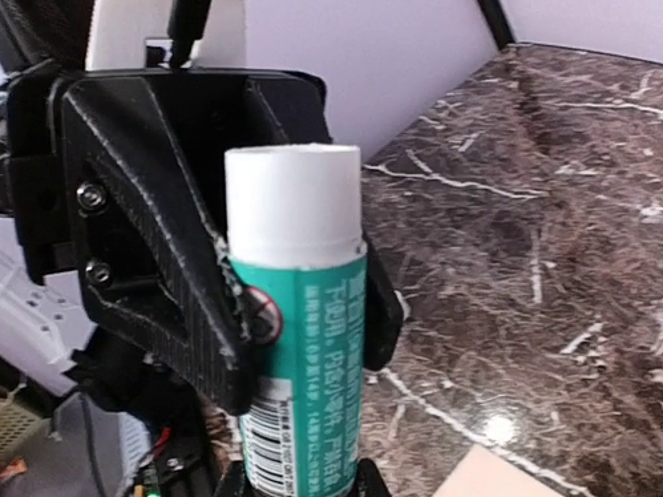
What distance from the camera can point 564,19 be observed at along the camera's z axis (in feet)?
1.899

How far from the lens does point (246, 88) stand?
116 mm

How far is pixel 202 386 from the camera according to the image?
73 millimetres

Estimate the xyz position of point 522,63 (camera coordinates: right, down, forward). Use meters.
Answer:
(0.297, -0.282, 0.621)

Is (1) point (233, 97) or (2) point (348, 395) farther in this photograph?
(1) point (233, 97)

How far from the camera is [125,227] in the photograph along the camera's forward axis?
10.2 cm

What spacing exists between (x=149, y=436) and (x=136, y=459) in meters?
0.035

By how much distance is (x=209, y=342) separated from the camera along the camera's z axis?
66mm

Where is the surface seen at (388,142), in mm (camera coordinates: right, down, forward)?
(90, -165, 698)

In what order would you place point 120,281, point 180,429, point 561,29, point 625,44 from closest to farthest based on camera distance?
1. point 120,281
2. point 180,429
3. point 625,44
4. point 561,29

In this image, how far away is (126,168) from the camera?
0.078 m

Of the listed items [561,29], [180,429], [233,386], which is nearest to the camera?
[233,386]

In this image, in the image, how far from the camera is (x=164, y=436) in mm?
451

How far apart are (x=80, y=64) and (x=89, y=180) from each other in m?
0.093

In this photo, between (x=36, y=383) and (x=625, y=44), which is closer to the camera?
(x=625, y=44)

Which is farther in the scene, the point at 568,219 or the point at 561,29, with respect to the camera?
the point at 561,29

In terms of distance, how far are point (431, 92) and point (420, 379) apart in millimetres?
497

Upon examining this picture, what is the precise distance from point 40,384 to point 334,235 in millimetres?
768

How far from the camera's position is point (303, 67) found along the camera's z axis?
60.2 cm

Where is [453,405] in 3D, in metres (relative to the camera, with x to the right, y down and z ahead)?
(0.097, 0.122, 0.334)

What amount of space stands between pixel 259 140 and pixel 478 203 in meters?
0.403

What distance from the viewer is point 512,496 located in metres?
0.261

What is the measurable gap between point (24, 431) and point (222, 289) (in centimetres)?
80.5
